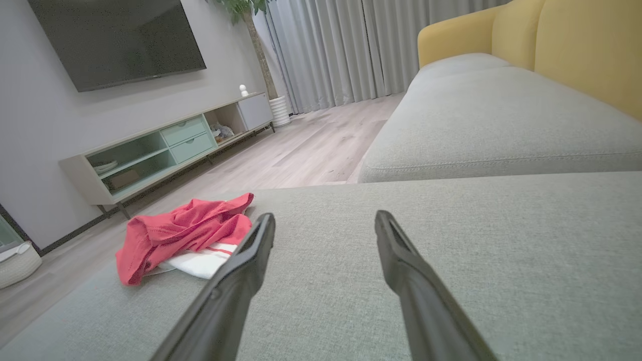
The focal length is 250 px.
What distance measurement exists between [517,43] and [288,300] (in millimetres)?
1784

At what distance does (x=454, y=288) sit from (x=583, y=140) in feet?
1.532

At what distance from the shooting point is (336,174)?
147.0 cm

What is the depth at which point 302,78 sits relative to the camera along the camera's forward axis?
375.3 centimetres

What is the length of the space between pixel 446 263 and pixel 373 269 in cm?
6.3

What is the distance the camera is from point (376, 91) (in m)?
3.464

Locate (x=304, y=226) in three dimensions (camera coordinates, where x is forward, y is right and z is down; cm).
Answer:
(33.4, -2.3, 3.4)

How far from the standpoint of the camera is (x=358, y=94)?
11.711 ft

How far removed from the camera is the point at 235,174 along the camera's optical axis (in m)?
2.005

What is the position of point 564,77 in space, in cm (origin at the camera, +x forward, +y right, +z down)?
(84.0, 86.2, -44.0)

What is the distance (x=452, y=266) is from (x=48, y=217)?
2372mm

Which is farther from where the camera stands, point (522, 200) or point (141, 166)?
point (141, 166)

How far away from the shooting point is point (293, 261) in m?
0.275

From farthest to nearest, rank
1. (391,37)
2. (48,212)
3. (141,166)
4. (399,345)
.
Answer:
(391,37) → (141,166) → (48,212) → (399,345)

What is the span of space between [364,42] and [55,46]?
306.2cm

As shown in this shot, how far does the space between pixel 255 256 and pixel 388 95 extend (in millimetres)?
3782

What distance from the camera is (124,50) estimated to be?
1887mm

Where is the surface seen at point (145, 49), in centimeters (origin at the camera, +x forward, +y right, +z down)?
(203.3, -148.7, -128.2)

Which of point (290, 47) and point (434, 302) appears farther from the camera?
point (290, 47)

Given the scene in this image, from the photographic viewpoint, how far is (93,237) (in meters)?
1.608

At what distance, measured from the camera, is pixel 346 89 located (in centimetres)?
360.7

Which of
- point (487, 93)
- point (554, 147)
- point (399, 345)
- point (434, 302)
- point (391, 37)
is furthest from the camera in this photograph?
point (391, 37)

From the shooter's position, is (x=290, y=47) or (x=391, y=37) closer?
(x=391, y=37)
